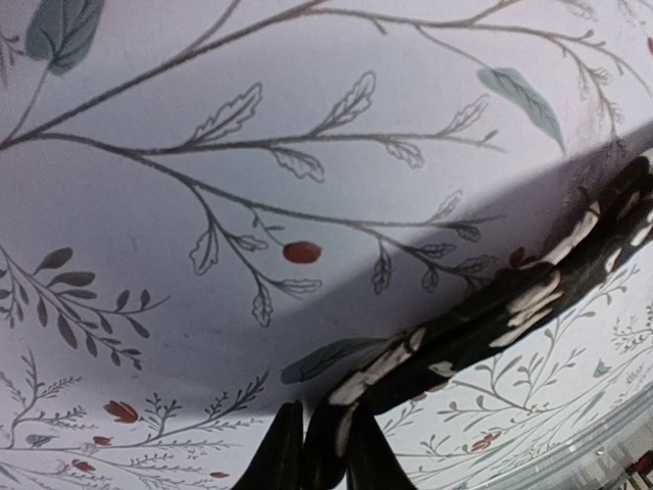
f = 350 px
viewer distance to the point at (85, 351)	7.7 centimetres
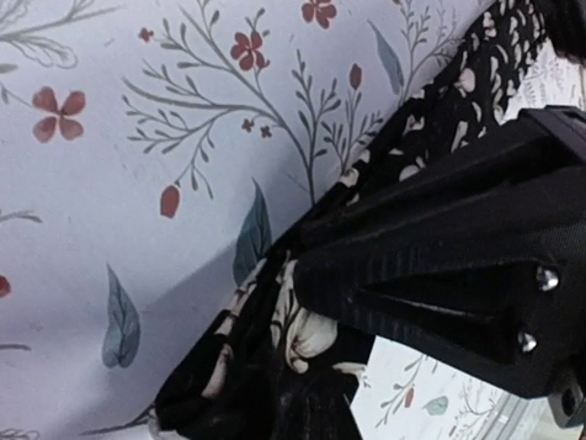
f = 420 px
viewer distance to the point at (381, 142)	15.2 centimetres
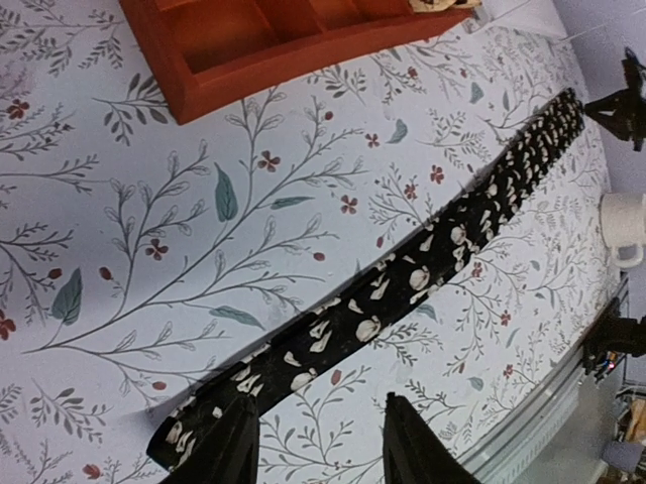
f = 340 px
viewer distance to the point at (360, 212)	23.9 centimetres
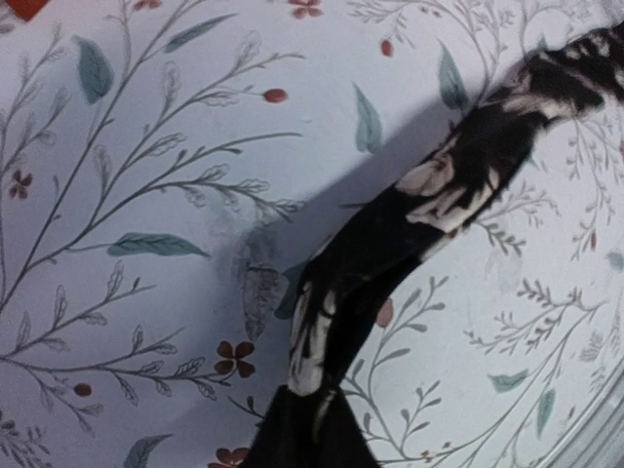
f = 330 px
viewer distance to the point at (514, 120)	11.0 centimetres
